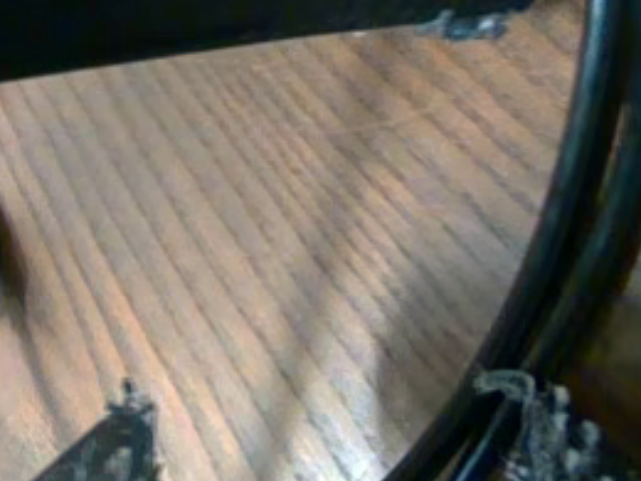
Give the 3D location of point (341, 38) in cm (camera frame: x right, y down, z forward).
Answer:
(0.3, -3.2, 12.5)

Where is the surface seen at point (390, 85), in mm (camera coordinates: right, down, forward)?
(11, -23, 118)

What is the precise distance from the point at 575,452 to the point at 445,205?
0.039 metres

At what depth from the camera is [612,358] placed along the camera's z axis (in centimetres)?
9.5

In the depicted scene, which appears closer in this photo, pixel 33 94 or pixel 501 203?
pixel 501 203

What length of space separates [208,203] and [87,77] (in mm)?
51

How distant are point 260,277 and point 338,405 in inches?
1.00

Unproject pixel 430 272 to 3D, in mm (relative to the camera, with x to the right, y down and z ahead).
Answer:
(15, 4, 112)

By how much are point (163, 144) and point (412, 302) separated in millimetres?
64

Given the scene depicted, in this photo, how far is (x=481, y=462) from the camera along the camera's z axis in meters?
0.104

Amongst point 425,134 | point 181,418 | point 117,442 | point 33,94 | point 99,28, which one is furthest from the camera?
point 33,94

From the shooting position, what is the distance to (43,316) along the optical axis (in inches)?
6.99

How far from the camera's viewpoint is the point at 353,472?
12.0 cm

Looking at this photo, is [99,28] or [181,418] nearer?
[99,28]

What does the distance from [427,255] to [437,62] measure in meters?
0.027

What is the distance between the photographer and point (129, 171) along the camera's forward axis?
0.523 feet

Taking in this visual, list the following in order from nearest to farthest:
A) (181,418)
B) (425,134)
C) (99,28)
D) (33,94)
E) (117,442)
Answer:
(99,28), (117,442), (425,134), (181,418), (33,94)

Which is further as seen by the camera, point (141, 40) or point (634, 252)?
point (634, 252)

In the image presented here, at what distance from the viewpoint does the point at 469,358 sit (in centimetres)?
10.8

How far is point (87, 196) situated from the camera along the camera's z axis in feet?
0.554

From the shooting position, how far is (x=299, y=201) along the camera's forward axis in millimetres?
129

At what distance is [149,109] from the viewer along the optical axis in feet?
0.513
